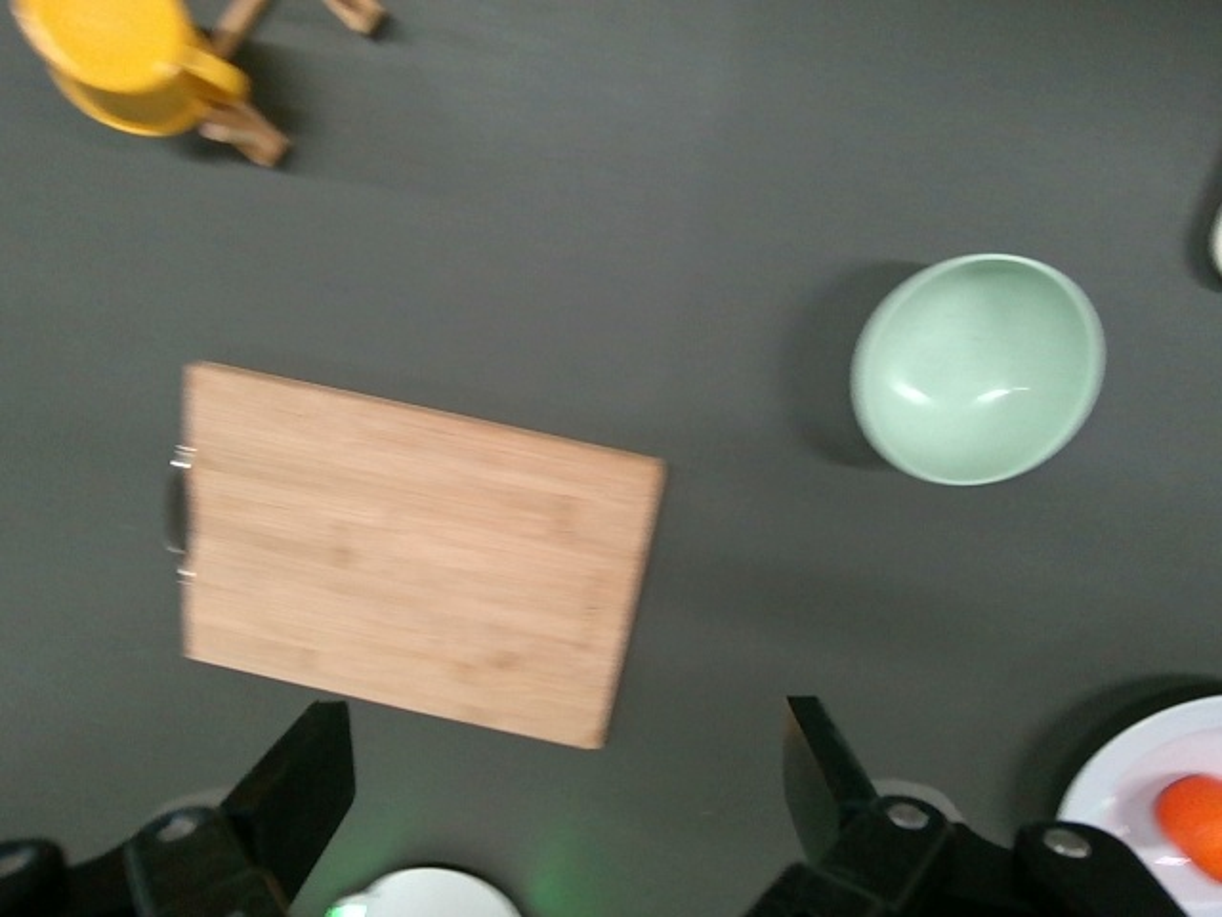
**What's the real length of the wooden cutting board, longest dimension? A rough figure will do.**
About 33cm.

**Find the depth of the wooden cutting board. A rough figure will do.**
About 53cm.

